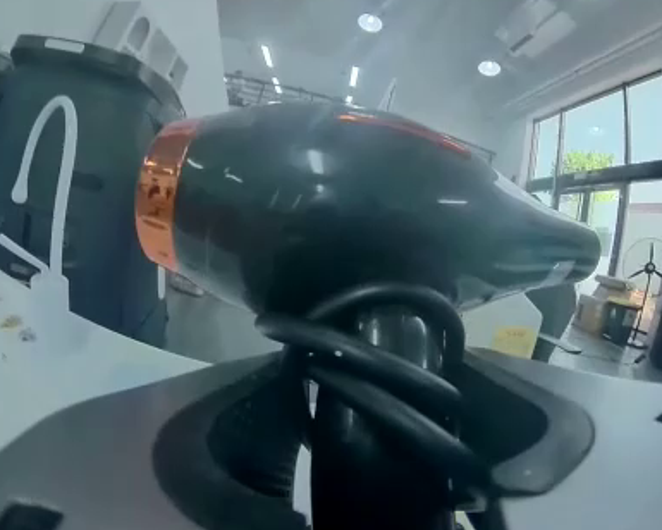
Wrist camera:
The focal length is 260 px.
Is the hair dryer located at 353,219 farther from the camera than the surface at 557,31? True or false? false
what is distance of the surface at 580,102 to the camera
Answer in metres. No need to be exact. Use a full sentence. The surface at 580,102 has a depth from the camera of 3.25 metres.
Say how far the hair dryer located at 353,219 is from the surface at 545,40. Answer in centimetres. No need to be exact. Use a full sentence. A string stretched from the hair dryer located at 353,219 to the surface at 545,40 would measure 636 centimetres.
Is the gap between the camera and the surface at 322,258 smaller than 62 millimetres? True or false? false
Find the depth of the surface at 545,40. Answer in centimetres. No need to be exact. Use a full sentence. The surface at 545,40 lies at roughly 270 centimetres from the camera.
